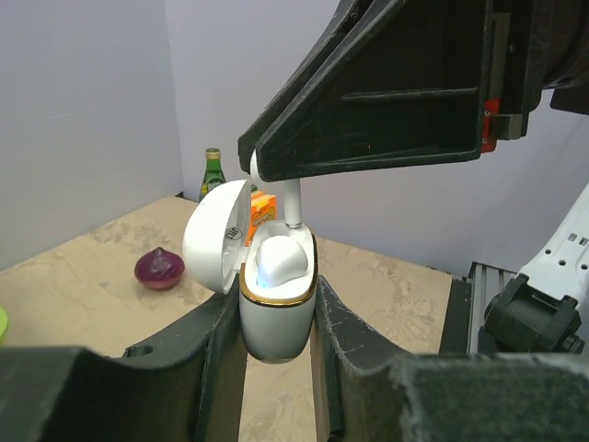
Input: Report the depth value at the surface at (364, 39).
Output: I'd estimate 11.4 centimetres.
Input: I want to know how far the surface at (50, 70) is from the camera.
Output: Around 60.4 centimetres.
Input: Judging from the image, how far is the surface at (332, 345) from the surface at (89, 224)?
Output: roughly 80.2 centimetres
